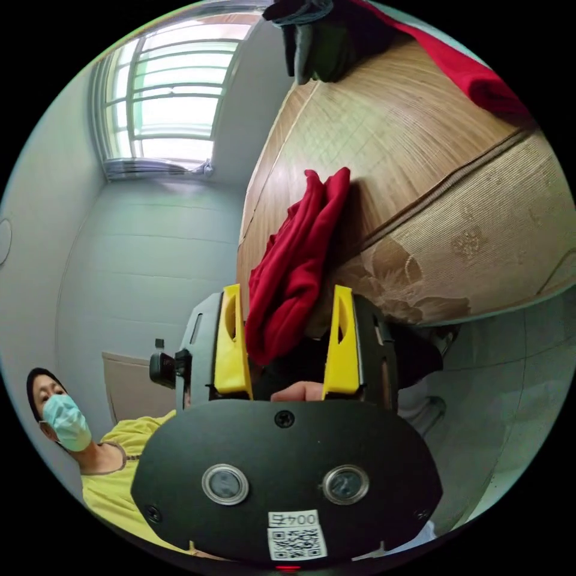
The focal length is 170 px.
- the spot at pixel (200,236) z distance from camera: 2.00 m
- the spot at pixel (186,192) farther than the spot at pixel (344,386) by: 1.93 m
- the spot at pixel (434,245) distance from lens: 0.12 m
